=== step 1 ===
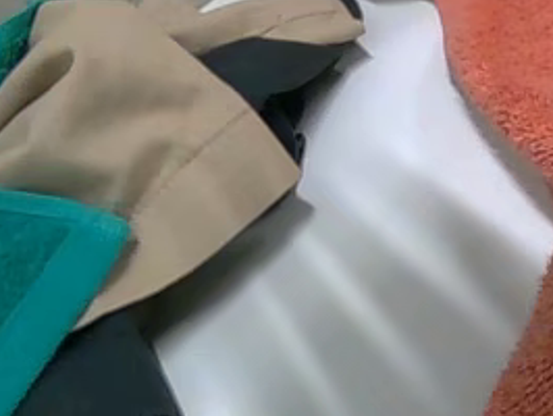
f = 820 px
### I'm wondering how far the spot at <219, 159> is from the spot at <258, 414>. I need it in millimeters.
About 93 mm, straight-line.

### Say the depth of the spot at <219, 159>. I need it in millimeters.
The camera is 300 mm from the spot at <219, 159>.

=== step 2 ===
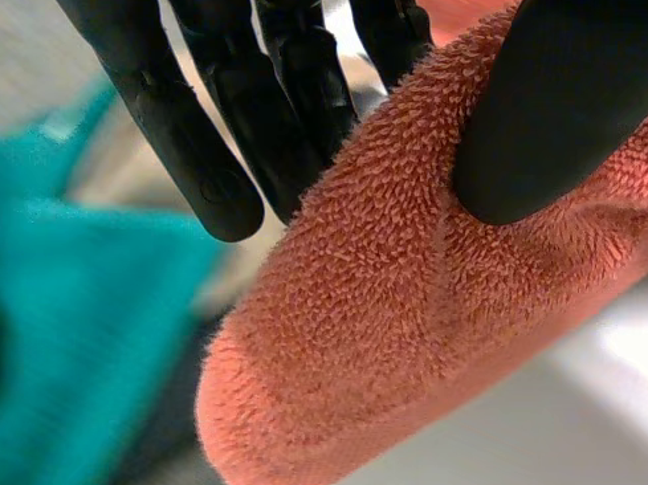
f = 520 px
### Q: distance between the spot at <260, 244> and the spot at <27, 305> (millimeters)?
Approximately 94 mm.

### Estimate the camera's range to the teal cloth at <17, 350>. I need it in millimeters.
I'd estimate 202 mm.

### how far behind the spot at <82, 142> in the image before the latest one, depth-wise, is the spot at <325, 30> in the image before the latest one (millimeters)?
Estimated 65 mm.

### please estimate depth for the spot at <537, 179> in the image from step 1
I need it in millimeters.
260 mm.

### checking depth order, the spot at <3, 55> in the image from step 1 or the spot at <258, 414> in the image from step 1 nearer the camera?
That would be the spot at <258, 414> in the image from step 1.

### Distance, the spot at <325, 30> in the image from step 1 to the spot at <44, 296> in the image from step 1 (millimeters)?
The distance is about 171 mm.

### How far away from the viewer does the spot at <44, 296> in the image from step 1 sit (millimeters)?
Maybe 272 mm.

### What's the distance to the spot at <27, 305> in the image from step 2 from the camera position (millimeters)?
Depth: 215 mm.

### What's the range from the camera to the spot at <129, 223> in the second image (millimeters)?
The depth is 220 mm.

